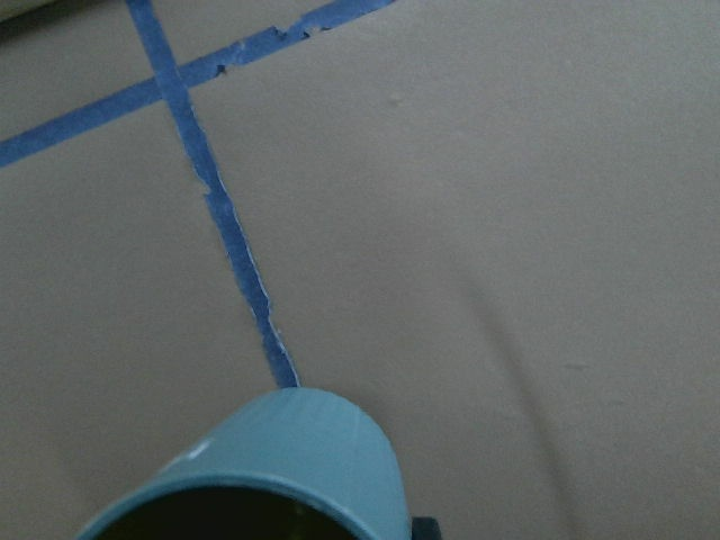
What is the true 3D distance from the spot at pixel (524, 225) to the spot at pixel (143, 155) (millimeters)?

154 millimeters

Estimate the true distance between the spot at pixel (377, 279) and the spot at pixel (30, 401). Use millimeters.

147 millimeters

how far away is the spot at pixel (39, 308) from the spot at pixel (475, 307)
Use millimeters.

174 millimeters

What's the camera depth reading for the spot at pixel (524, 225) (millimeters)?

204 millimeters

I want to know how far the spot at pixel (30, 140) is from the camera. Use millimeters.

210 millimeters

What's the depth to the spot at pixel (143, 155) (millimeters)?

208 millimeters

